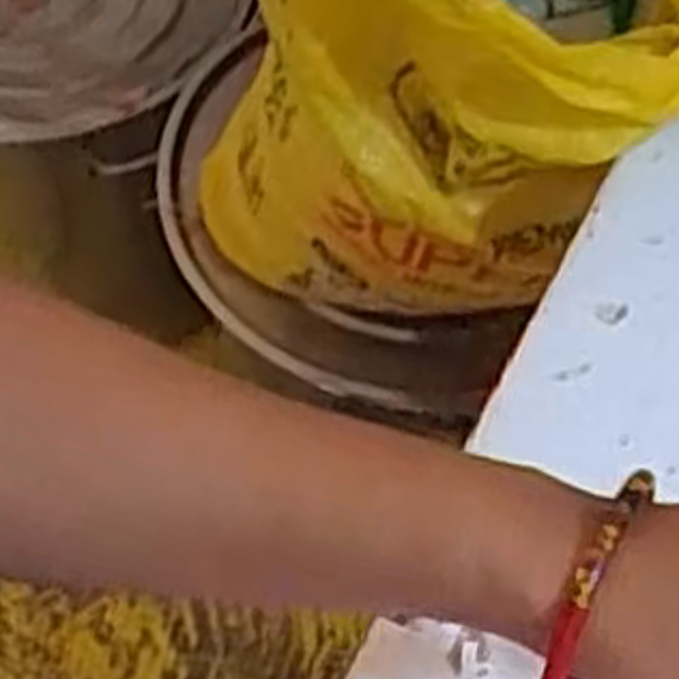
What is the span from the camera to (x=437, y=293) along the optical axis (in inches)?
37.23

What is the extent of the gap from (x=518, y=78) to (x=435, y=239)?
162 mm

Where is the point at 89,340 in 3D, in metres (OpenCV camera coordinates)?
(-0.068, 0.000, 0.394)

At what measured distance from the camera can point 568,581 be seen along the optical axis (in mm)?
348

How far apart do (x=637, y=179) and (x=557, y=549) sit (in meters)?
0.409

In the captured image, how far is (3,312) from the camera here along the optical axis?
394 mm

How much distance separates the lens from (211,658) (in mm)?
1376

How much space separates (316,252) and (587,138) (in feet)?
1.183

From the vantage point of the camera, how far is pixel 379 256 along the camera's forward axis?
923mm

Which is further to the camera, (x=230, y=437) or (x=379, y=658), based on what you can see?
(x=379, y=658)

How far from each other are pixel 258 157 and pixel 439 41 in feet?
1.185

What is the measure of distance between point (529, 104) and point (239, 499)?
390 millimetres

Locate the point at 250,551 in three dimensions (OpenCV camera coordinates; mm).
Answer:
(-23, 55, 377)

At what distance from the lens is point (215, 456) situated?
1.232 feet

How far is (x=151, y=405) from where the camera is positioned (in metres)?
0.383

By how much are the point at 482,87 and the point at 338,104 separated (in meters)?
0.093

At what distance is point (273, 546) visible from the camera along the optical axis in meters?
0.374

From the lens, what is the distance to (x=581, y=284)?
677 mm

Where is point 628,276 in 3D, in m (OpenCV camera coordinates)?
(0.136, -0.030, 0.681)
